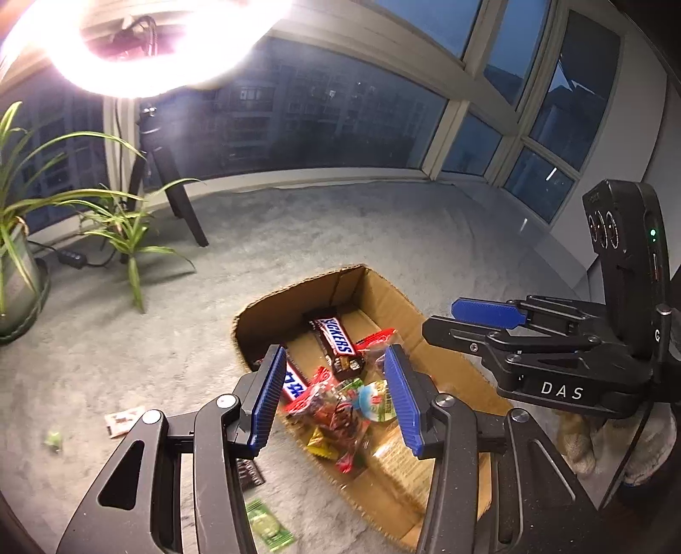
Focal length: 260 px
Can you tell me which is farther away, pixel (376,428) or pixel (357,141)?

Pixel (357,141), it's more distant.

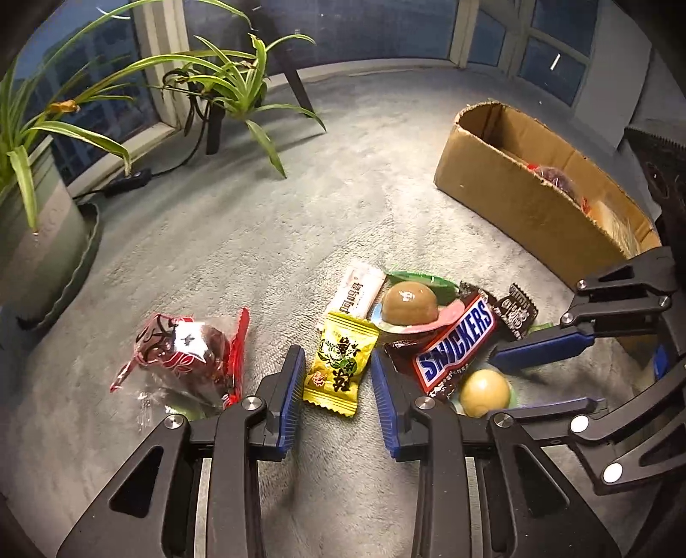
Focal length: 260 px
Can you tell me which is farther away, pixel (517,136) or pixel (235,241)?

Pixel (517,136), it's more distant.

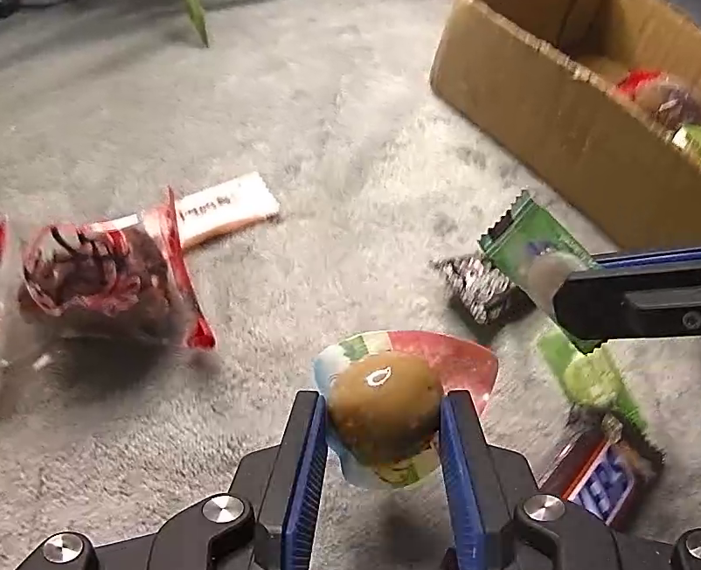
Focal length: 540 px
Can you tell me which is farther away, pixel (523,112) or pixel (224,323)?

Pixel (523,112), it's more distant.

